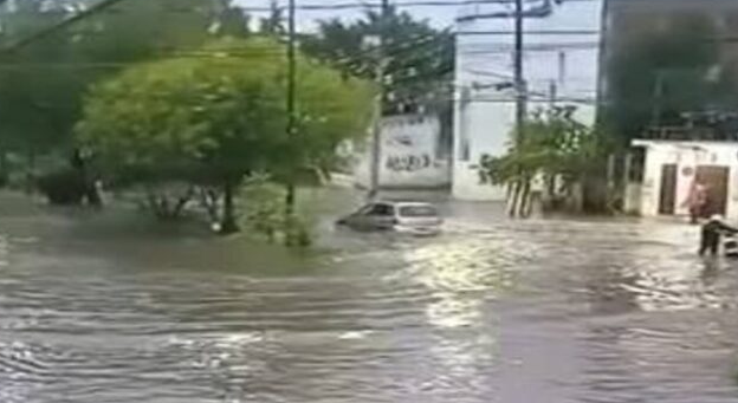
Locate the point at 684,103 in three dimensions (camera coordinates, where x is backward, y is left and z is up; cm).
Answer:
(-3884, -695, 216)

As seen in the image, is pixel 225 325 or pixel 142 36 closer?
pixel 225 325

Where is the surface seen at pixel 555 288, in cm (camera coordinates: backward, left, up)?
(-2398, -254, -119)

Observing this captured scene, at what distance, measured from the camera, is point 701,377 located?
15251mm

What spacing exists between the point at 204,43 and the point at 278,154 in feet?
18.2

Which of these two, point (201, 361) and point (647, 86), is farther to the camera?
point (647, 86)

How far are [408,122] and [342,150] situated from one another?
1482 centimetres

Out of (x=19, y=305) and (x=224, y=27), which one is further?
(x=224, y=27)

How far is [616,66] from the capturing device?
133 ft

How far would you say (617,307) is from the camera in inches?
846

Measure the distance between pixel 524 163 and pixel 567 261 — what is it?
53.8ft

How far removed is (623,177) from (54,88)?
14311 mm

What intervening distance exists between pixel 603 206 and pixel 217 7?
11002mm

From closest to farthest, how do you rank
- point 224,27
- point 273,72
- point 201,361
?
point 201,361 < point 273,72 < point 224,27

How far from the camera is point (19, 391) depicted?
13924 mm

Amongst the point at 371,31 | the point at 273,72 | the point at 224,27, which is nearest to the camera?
the point at 273,72

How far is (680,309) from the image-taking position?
21285 mm

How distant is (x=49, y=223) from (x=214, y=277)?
47.0ft

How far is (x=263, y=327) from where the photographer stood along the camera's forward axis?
18.6 m

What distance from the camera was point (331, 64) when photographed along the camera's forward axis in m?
46.0

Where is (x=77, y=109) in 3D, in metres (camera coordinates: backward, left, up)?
(-42.97, 7.13, 2.26)

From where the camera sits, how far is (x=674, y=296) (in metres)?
23.0

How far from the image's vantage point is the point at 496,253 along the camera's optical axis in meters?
30.4
